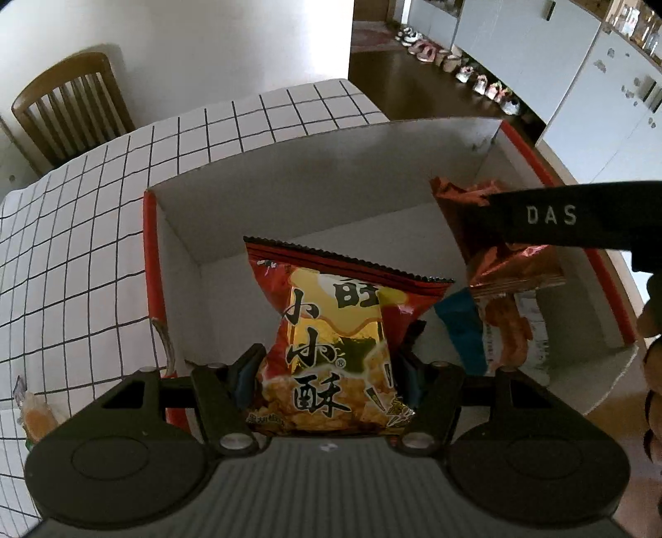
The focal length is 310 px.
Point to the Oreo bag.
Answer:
(497, 253)

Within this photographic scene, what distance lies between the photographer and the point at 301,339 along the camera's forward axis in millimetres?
111

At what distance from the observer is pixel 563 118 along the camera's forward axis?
116.3 centimetres

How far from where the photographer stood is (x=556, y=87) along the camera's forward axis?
3.621 ft

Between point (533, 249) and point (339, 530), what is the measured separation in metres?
0.160

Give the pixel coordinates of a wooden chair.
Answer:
(70,108)

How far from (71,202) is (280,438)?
41.6 cm

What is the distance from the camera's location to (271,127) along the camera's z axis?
0.337 metres

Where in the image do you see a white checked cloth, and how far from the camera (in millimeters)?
[83, 248], 265 millimeters

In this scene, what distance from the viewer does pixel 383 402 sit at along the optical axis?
0.101 meters

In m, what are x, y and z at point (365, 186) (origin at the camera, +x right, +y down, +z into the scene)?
(0.031, -0.073, 0.242)

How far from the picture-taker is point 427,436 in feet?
0.197

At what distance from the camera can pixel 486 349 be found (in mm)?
190

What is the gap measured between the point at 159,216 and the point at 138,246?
0.130 m

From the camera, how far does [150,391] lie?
0.075 metres

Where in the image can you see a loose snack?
[35,418]

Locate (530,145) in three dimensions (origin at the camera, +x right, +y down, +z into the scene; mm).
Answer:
(1236, -796, 1462)

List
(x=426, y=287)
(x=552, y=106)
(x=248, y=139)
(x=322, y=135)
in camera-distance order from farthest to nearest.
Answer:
(x=552, y=106)
(x=248, y=139)
(x=322, y=135)
(x=426, y=287)

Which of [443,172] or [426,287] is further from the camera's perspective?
[443,172]

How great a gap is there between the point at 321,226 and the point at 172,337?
16.6 cm

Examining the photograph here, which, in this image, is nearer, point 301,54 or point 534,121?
point 301,54
